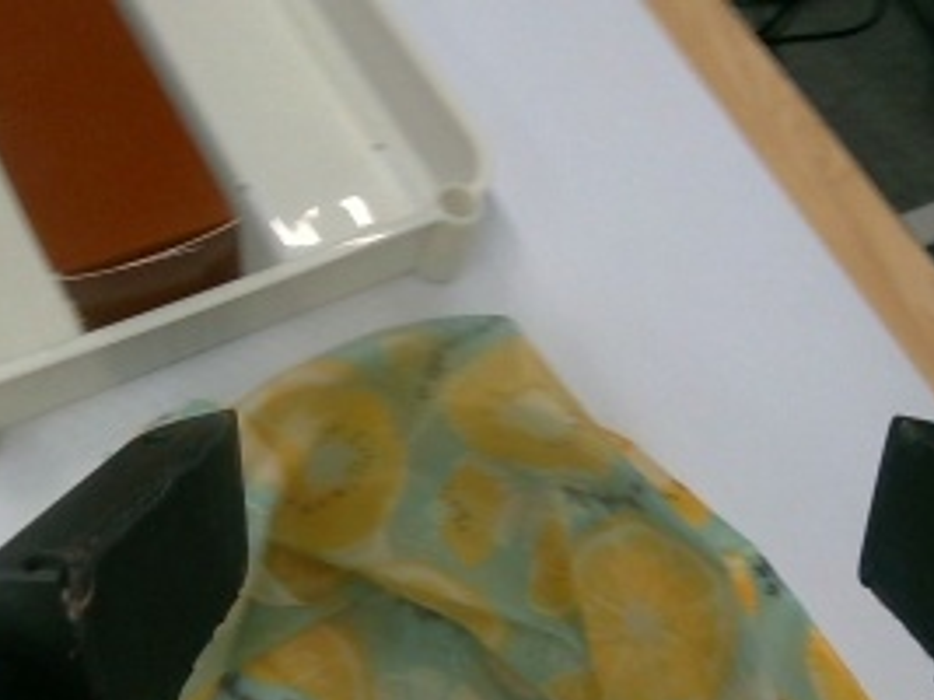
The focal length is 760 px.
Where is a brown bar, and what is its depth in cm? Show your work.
Position in the image: (127, 208)
Edges: (10, 173), (165, 99)
Size in pixels = sqrt((165 - 10)^2 + (173 - 99)^2) = 172 px
True size ≈ 4.5 cm
Distance = focal length * true size / size in pixels = 760 * 4.5 / 172 = 19.9 cm
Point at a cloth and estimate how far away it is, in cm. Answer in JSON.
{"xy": [526, 659], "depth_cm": 21.0}
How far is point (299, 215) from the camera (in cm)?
27.1
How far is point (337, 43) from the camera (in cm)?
30.1
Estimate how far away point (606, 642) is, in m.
0.198
